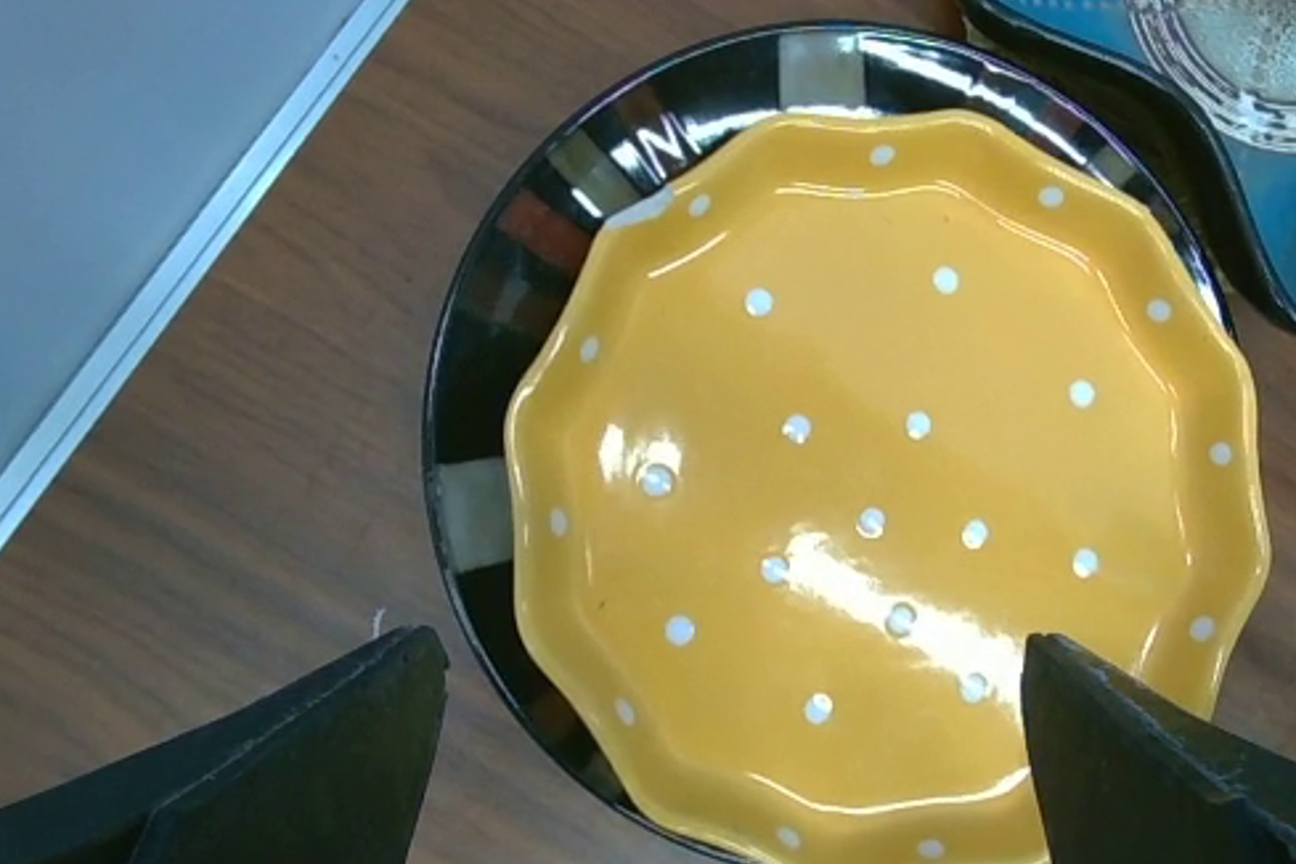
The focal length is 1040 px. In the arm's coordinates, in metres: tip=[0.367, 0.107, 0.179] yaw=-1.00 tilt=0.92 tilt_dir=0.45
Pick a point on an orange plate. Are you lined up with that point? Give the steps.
Orange plate: pixel (886, 401)
Where the gripper would land if lowered vertically: (677, 613)
Offset right in the picture ≈ 0.054 m
Offset up in the picture ≈ 0.054 m
Picture right, in the arm's axes = (cos(yaw), sin(yaw)) = (cos(-1.00), sin(-1.00)) = (0.540, -0.841)
Picture up, in the arm's axes = (-sin(yaw), cos(yaw)) = (0.841, 0.540)
Move = offset right × picture right + offset up × picture up = 0.054 × (0.540, -0.841) + 0.054 × (0.841, 0.540) = (0.075, -0.016) m
Target = tip + move = (0.367, 0.107) + (0.075, -0.016) = (0.442, 0.091) m
Length of the move = √(0.075² + (-0.016)²) = 0.077 m
Lined up (within 0.02 m)? 0.077 ≥ 0.02, so no
